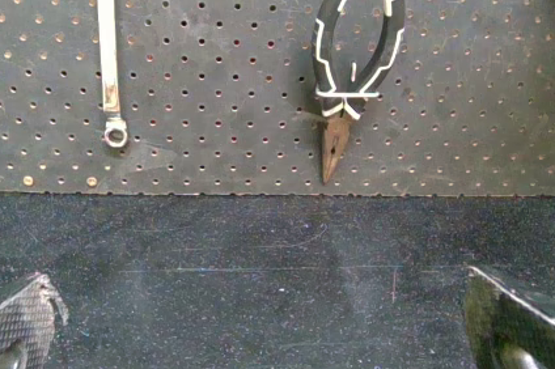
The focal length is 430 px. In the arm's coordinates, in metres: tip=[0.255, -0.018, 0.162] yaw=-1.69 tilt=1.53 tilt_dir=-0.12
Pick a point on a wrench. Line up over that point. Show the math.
Wrench: at (109, 22)
Spot straight below the gripper: below the image
Error right in the image ≈ -0.111 m
Error up in the image ≈ 0.223 m
Image right, in the arm's axes = (cos(yaw), sin(yaw)) = (cos(-1.69), sin(-1.69)) = (-0.119, -0.993)
Image up, in the arm's axes = (-sin(yaw), cos(yaw)) = (0.993, -0.119)
Move = error right × image right + error up × image up = -0.111 × (-0.119, -0.993) + 0.223 × (0.993, -0.119) = (0.235, 0.084) m
Goal = tip + move = (0.255, -0.018) + (0.235, 0.084) = (0.490, 0.066) m
Length of the move = √(0.235² + 0.084²) = 0.250 m
Lined up before the move (within 0.02 m)? 0.250 ≥ 0.02, so no
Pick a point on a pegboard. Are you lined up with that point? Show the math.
Pegboard: at (519, 60)
Spot straight below the gripper: below the image
Error right in the image ≈ 0.200 m
Error up in the image ≈ 0.270 m
Image right, in the arm's axes = (cos(yaw), sin(yaw)) = (cos(-1.69), sin(-1.69)) = (-0.119, -0.993)
Image up, in the arm's axes = (-sin(yaw), cos(yaw)) = (0.993, -0.119)
Move = error right × image right + error up × image up = 0.200 × (-0.119, -0.993) + 0.270 × (0.993, -0.119) = (0.244, -0.231) m
Goal = tip + move = (0.255, -0.018) + (0.244, -0.231) = (0.499, -0.249) m
Length of the move = √(0.244² + (-0.231)²) = 0.336 m
Lined up (within 0.02 m)? 0.336 ≥ 0.02, so no
